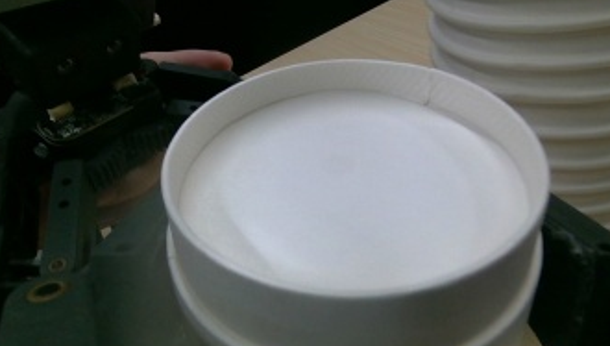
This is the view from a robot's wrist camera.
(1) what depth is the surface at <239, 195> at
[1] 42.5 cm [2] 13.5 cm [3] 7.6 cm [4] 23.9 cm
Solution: 3
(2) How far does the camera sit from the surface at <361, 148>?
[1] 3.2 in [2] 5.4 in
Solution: 1
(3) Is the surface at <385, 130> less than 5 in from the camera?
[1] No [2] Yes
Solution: 2
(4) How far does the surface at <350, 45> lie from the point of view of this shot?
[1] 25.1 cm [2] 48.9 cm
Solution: 2
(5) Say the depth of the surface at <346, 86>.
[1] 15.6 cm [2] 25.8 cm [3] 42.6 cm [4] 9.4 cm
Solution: 4
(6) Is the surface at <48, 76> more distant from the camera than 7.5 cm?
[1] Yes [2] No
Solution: 1
